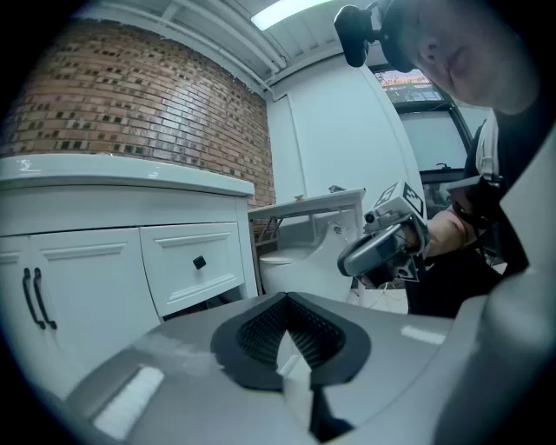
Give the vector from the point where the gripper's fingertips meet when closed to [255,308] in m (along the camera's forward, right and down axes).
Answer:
(-0.037, -0.023, 0.000)

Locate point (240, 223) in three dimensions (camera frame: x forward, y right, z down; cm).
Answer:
(45.8, -14.3, 0.1)

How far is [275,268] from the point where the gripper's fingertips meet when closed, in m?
0.668

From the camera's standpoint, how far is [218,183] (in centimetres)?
36.2

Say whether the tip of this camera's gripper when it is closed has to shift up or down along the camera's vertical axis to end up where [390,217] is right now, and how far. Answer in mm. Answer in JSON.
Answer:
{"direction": "up", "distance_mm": 63}

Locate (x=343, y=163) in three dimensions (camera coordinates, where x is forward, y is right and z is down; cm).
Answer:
(104.4, 56.6, -53.5)

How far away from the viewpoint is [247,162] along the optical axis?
114.5cm

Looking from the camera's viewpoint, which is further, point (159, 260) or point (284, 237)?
point (284, 237)

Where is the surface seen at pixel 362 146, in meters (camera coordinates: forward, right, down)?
(0.943, 0.725, -0.679)

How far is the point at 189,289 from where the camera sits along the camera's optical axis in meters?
0.292

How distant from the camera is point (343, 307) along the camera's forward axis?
2.81 inches

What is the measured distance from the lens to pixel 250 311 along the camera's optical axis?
0.069 meters

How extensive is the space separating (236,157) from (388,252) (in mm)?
1210

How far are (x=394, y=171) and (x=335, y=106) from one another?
0.887 m

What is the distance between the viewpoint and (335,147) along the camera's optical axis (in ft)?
3.503

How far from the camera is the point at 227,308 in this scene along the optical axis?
70mm

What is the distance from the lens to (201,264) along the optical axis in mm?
320

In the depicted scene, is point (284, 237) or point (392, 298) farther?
point (284, 237)

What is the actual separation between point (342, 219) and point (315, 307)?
1055 mm

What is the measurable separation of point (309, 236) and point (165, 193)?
42.99 inches

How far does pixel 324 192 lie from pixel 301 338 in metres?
1.198

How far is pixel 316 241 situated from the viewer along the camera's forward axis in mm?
972

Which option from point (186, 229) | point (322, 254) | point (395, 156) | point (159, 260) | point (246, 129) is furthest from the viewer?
point (246, 129)

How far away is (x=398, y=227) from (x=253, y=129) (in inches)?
62.40

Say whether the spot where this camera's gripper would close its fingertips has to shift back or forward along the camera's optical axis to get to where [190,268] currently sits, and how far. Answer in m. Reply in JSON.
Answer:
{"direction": "forward", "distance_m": 0.195}

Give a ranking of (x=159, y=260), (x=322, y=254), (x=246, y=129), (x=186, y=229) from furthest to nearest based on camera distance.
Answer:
(x=246, y=129) > (x=322, y=254) > (x=186, y=229) > (x=159, y=260)

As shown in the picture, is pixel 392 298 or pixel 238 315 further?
pixel 392 298
